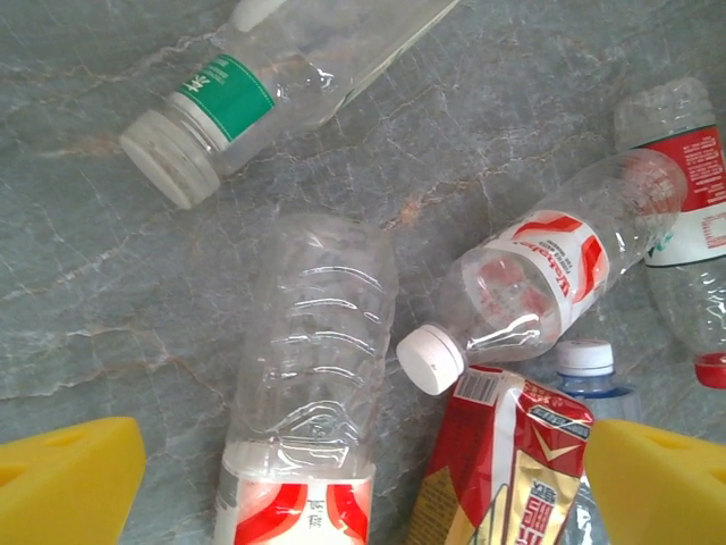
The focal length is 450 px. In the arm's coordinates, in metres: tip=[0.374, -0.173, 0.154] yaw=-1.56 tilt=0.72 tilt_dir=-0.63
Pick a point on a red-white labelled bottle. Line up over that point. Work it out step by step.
Red-white labelled bottle: at (307, 376)
Where the gripper would land: (260, 385)
Offset right in the image ~ 0.017 m
Offset up in the image ~ 0.003 m
Image right, in the arm's axes = (cos(yaw), sin(yaw)) = (cos(-1.56), sin(-1.56)) = (0.011, -1.000)
Image up, in the arm's axes = (-sin(yaw), cos(yaw)) = (1.000, 0.011)
Move = offset right * image right + offset up * image up = 0.017 * (0.011, -1.000) + 0.003 * (1.000, 0.011) = (0.003, -0.017) m
Goal = tip + move = (0.374, -0.173) + (0.003, -0.017) = (0.377, -0.190) m
Length of the move = sqrt(0.003**2 + (-0.017)**2) = 0.017 m
Already lined up (within 0.02 m)? 0.017 < 0.02, so yes
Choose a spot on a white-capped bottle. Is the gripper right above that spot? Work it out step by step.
White-capped bottle: at (533, 285)
Where the gripper would land: (260, 385)
Offset right in the image ~ 0.134 m
Offset up in the image ~ 0.042 m
Image right, in the arm's axes = (cos(yaw), sin(yaw)) = (cos(-1.56), sin(-1.56)) = (0.011, -1.000)
Image up, in the arm's axes = (-sin(yaw), cos(yaw)) = (1.000, 0.011)
Move = offset right * image right + offset up * image up = 0.134 * (0.011, -1.000) + 0.042 * (1.000, 0.011) = (0.043, -0.134) m
Goal = tip + move = (0.374, -0.173) + (0.043, -0.134) = (0.417, -0.307) m
Length of the move = sqrt(0.043**2 + (-0.134)**2) = 0.141 m
Lined up (within 0.02 m)? 0.141 >= 0.02, so no
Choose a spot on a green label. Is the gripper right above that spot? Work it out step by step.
Green label: at (244, 95)
Where the gripper would land: (260, 385)
Offset right in the image ~ -0.008 m
Offset up in the image ~ 0.117 m
Image right, in the arm's axes = (cos(yaw), sin(yaw)) = (cos(-1.56), sin(-1.56)) = (0.011, -1.000)
Image up, in the arm's axes = (-sin(yaw), cos(yaw)) = (1.000, 0.011)
Move = offset right * image right + offset up * image up = -0.008 * (0.011, -1.000) + 0.117 * (1.000, 0.011) = (0.117, 0.009) m
Goal = tip + move = (0.374, -0.173) + (0.117, 0.009) = (0.491, -0.164) m
Length of the move = sqrt(0.117**2 + 0.009**2) = 0.117 m
Lined up (within 0.02 m)? 0.117 >= 0.02, so no
